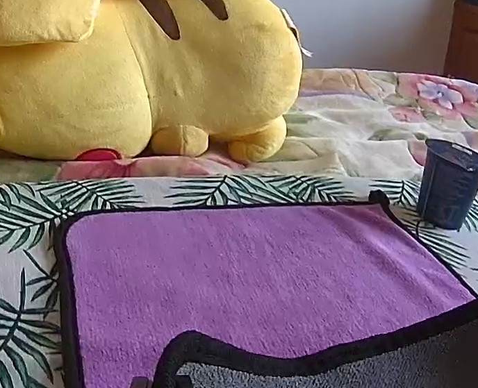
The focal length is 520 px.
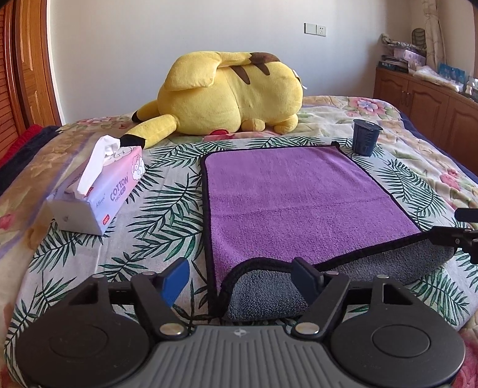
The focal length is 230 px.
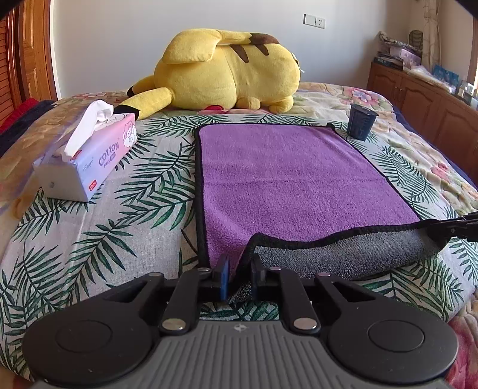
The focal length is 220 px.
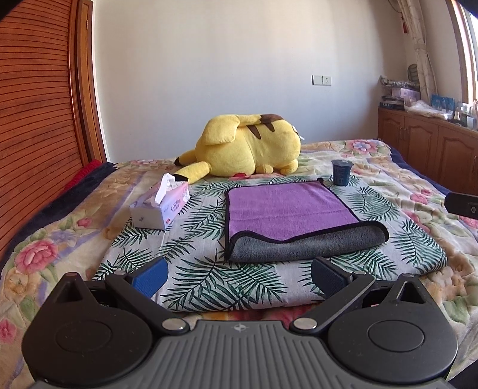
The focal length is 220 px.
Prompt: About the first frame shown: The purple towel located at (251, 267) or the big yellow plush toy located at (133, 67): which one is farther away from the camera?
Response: the big yellow plush toy

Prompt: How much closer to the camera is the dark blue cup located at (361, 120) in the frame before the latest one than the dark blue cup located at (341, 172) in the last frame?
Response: 20.7 centimeters

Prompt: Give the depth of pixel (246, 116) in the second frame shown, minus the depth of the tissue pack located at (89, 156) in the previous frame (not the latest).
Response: 35.7 centimeters

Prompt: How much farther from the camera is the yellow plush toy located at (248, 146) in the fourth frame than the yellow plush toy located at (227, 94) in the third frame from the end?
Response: 23.3 centimeters

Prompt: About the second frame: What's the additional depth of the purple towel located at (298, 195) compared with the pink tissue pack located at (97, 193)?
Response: 7.1 centimeters

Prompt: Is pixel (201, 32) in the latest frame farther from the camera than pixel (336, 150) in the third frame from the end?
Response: yep

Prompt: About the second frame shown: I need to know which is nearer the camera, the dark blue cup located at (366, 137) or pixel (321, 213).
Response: pixel (321, 213)

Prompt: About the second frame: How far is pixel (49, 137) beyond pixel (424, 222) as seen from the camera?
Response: 27.5 centimeters

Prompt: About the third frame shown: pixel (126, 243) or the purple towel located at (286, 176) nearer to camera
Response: pixel (126, 243)

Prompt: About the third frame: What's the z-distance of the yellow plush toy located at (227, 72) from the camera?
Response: 46.6 centimeters

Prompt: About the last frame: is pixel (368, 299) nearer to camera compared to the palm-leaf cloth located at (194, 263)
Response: yep

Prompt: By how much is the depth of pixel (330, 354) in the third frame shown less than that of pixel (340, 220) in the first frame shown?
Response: 37.1 centimeters

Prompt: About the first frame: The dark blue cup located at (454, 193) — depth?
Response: 43.5 centimeters

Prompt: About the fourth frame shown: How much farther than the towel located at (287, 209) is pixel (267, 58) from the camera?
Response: 95.4 centimeters

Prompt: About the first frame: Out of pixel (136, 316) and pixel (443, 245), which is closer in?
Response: pixel (136, 316)

